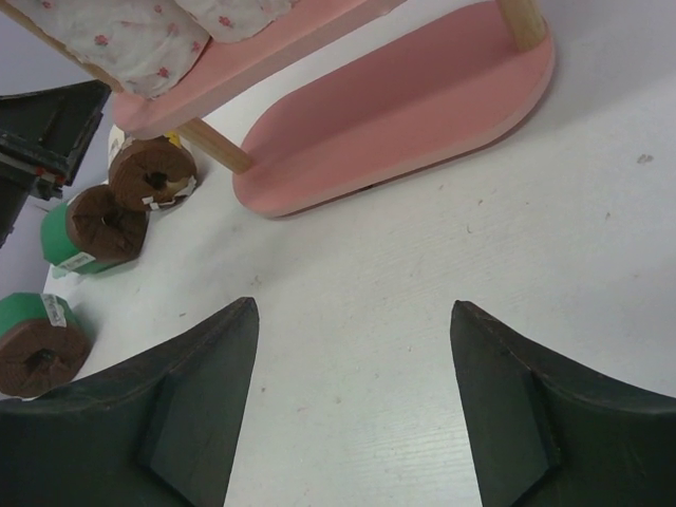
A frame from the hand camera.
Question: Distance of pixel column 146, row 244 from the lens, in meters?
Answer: Roughly 0.717 meters from the viewpoint.

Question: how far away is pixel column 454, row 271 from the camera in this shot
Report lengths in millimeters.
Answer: Pixel column 454, row 271 sits about 396 millimeters away.

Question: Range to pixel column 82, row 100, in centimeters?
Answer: Maybe 37.4 centimeters.

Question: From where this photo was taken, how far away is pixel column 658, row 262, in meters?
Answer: Approximately 0.307 meters.

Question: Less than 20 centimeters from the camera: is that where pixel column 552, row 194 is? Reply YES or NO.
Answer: NO

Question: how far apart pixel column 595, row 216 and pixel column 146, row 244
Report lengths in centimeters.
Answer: About 61.8 centimeters, straight-line.

